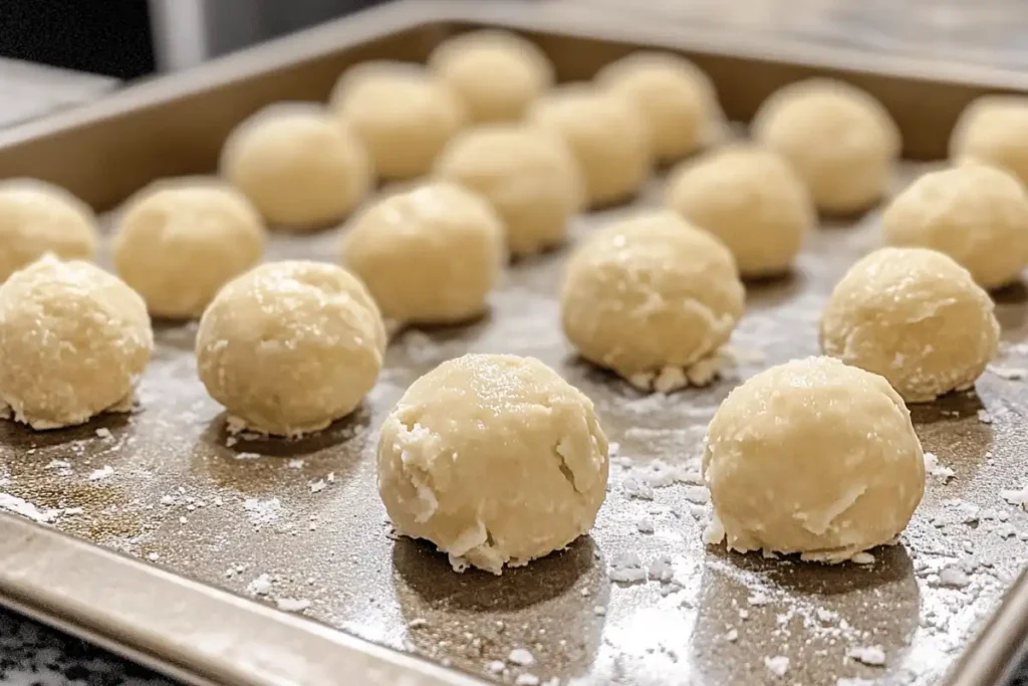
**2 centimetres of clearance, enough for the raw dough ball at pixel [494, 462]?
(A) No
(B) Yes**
(A) No

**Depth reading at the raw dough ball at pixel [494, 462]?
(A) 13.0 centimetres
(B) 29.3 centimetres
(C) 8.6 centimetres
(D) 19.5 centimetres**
(B) 29.3 centimetres

